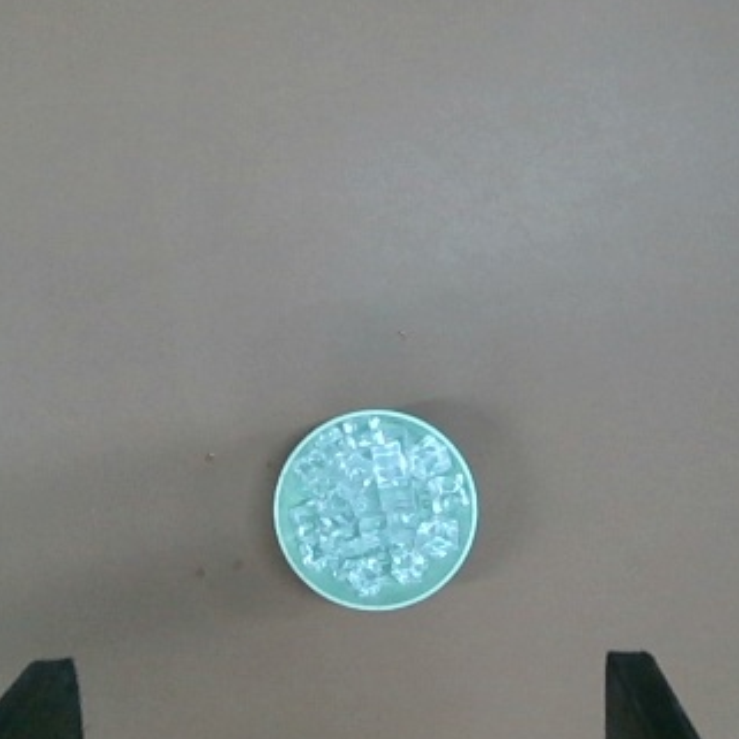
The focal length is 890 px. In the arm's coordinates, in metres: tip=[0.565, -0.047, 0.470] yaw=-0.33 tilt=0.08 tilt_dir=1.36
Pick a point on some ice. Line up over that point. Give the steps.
Ice: pixel (378, 512)
Spot straight below the gripper: (387, 410)
Gap right in the image ~ -0.007 m
Gap up in the image ~ -0.070 m
Image right, in the arm's axes = (cos(yaw), sin(yaw)) = (cos(-0.33), sin(-0.33)) = (0.946, -0.324)
Image up, in the arm's axes = (-sin(yaw), cos(yaw)) = (0.324, 0.946)
Move = gap right * image right + gap up * image up = -0.007 * (0.946, -0.324) + (-0.070) * (0.324, 0.946) = (-0.029, -0.064) m
Goal = tip + move = (0.565, -0.047) + (-0.029, -0.064) = (0.536, -0.111) m
Distance to move = sqrt((-0.029)**2 + (-0.064)**2) = 0.070 m
Lined up before the move (within 0.02 m)? 0.070 >= 0.02, so no
